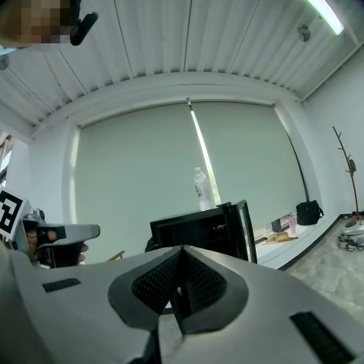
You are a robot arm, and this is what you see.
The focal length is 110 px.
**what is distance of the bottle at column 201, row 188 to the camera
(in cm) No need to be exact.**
~57 cm

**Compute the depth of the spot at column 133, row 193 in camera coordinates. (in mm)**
~1248 mm

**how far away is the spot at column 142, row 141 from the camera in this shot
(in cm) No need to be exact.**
~141 cm

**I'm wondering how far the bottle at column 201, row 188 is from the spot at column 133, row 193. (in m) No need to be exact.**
~0.94 m

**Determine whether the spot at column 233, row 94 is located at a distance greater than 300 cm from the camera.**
no

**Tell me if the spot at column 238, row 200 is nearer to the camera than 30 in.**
no

